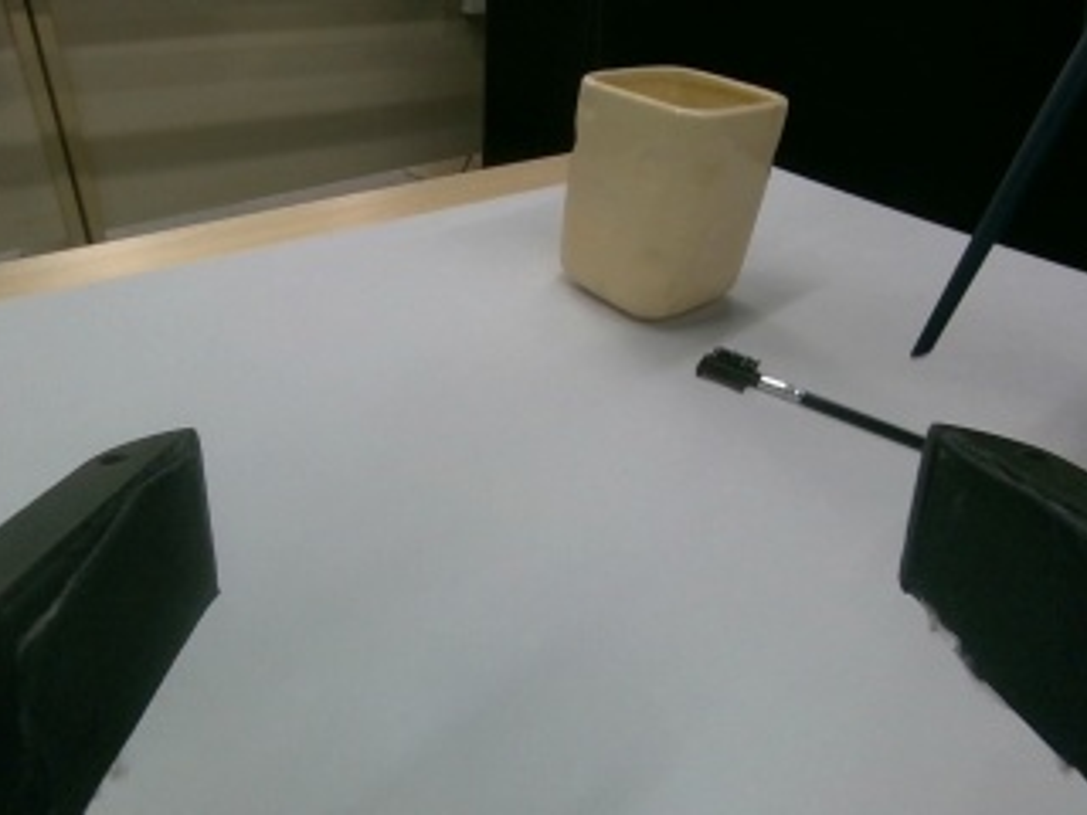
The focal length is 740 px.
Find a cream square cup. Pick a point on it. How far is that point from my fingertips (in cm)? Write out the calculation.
Where the fingertips would meet: pixel (546, 457), depth ≈ 11.4 cm
Cream square cup: pixel (681, 127), depth ≈ 32.9 cm
Ahead = object depth - fingertip depth = 32.9 - 11.4 = 21.5 cm
Right of the fingertips ≈ 7.9 cm
Down from the fingertips ≈ -13.4 cm
Straight-line distance = √(ahead² + right² + down²) = √(21.5² + 7.9² + (-13.4)²) = 26.5 cm
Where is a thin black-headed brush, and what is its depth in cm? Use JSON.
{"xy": [728, 368], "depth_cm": 35.5}
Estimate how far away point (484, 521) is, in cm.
26.7
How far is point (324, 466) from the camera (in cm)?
28.4
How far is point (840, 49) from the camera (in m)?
0.853
